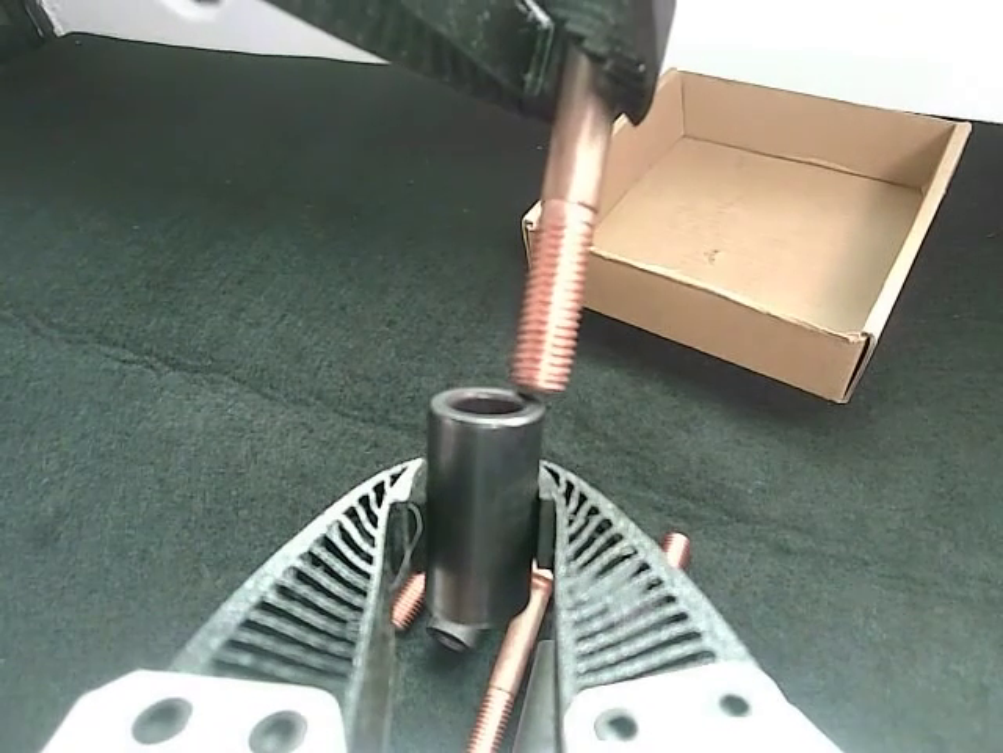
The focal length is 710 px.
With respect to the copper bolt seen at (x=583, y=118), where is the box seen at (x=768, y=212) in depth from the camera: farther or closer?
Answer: farther
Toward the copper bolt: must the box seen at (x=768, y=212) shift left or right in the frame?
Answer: left
